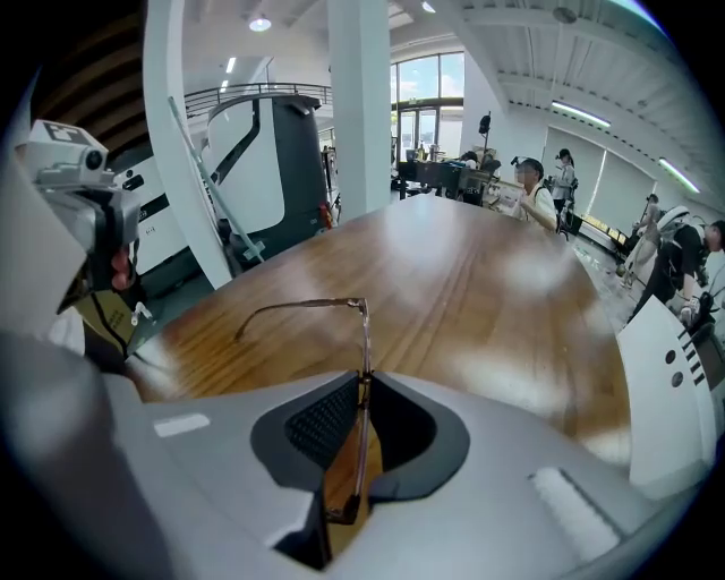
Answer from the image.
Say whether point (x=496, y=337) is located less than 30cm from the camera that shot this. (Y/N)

Y

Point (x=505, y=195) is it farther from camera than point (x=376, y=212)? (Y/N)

Y

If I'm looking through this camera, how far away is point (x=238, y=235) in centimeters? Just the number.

100.2

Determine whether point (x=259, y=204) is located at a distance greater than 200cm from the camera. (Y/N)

N

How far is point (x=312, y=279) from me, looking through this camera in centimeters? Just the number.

24.7

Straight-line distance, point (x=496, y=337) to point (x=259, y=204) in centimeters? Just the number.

120.3

